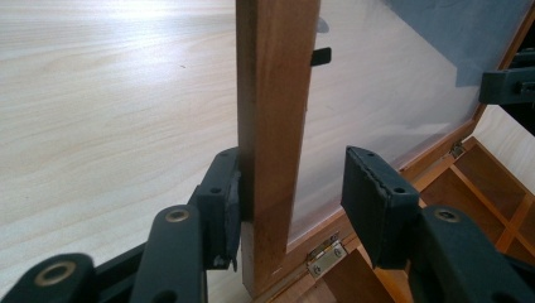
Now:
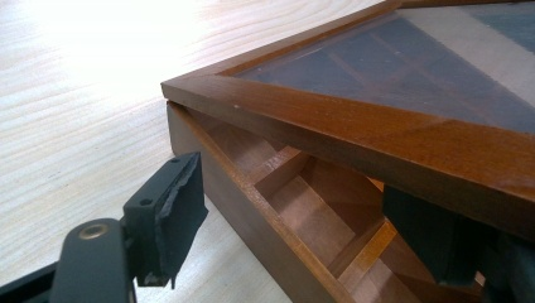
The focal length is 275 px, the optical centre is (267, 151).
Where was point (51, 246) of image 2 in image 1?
out of view
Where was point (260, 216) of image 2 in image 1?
moved
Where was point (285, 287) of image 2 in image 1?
out of view
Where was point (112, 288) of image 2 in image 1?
on the gripper
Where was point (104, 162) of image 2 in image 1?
out of view
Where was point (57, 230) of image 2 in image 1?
out of view
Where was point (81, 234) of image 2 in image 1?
on the gripper
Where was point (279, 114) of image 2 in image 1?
moved
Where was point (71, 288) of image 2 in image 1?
on the gripper
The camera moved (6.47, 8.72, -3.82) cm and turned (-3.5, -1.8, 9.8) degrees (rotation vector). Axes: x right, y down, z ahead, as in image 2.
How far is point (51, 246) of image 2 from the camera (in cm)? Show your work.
In image 1: out of view, so can't triangulate
Estimated depth ≈ 14.8 cm
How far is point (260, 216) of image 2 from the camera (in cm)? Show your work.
In image 1: it moved, so can't triangulate
Estimated depth ≈ 11.5 cm
